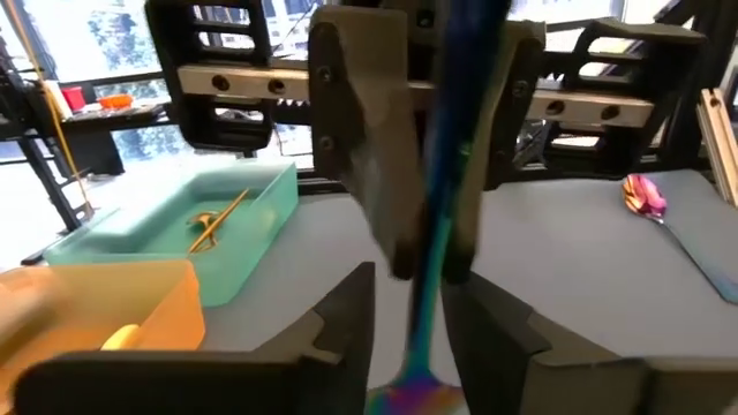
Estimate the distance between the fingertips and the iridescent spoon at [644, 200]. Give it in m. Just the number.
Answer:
0.422
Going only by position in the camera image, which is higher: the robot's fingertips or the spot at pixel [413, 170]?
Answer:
the spot at pixel [413, 170]
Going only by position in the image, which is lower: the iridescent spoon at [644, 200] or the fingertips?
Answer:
the fingertips
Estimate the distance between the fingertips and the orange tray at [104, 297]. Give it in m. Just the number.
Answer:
0.339
